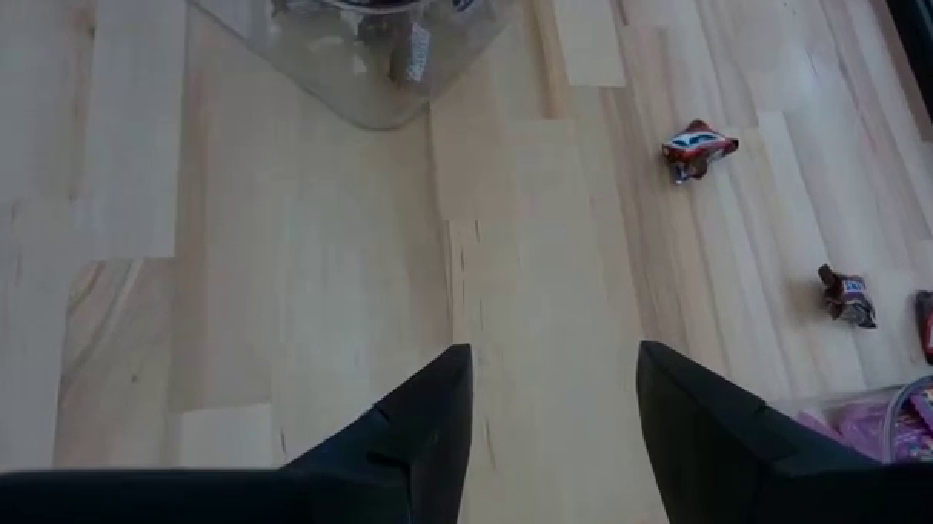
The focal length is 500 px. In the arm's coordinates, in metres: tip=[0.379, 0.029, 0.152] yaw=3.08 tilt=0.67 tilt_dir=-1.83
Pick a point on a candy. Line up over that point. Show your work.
Candy: pixel (698, 146)
Spot straight below the gripper: (469, 402)
Gap right in the image ≈ 0.138 m
Gap up in the image ≈ 0.155 m
Image right, in the arm's axes = (cos(yaw), sin(yaw)) = (cos(3.08), sin(3.08)) = (-0.998, 0.062)
Image up, in the arm's axes = (-sin(yaw), cos(yaw)) = (-0.062, -0.998)
Move = gap right × image right + gap up × image up = 0.138 × (-0.998, 0.062) + 0.155 × (-0.062, -0.998) = (-0.147, -0.146) m
Goal = tip + move = (0.379, 0.029) + (-0.147, -0.146) = (0.232, -0.117) m
Distance to move = √((-0.147)² + (-0.146)²) = 0.207 m
Lined up already (within 0.02 m)? 0.207 ≥ 0.02, so no
